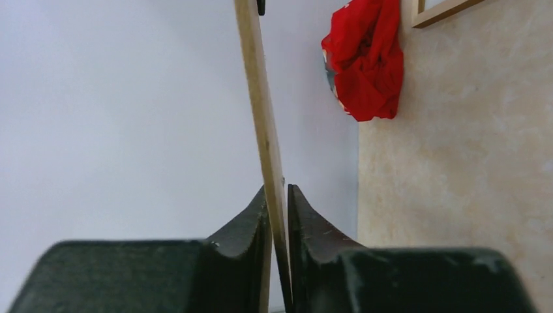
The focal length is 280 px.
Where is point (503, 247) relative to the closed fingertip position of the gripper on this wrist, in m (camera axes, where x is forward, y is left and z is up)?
(0.182, -0.264, -0.089)

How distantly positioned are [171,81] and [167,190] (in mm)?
233

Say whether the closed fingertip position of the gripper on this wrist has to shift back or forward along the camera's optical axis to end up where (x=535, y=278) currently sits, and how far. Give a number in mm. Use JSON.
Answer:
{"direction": "forward", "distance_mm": 148}

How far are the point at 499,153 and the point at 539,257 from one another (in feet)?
0.385

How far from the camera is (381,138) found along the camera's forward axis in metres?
0.567

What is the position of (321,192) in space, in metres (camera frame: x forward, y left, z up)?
(0.692, -0.098, -0.089)

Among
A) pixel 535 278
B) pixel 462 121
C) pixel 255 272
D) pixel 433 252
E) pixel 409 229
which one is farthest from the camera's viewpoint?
pixel 409 229

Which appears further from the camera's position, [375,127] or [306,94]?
[306,94]

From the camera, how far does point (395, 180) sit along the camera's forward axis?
0.527 metres

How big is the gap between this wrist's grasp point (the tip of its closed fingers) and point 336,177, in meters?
0.564

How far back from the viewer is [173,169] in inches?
24.12

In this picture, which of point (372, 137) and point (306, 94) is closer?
point (372, 137)

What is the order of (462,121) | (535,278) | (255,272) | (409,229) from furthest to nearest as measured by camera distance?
(409,229), (462,121), (535,278), (255,272)

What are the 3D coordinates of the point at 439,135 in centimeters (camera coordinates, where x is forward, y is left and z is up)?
(42.2, -23.8, 3.2)

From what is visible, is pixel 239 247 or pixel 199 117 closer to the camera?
pixel 239 247

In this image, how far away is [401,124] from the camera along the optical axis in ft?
1.666

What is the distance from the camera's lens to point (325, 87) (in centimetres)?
66.8

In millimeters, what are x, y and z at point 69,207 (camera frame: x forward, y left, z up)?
(575, 437, -106)

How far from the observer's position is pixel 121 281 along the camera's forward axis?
0.030 metres

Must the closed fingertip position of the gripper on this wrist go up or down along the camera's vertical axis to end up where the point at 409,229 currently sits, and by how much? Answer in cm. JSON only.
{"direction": "down", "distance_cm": 10.9}

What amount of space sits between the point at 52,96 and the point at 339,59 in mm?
570

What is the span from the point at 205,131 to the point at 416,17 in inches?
17.69

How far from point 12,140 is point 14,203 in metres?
0.124

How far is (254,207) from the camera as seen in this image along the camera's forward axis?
0.112 meters

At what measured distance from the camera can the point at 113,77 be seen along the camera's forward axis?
0.567m

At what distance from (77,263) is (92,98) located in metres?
0.653

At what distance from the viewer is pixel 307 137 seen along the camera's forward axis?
67.1cm
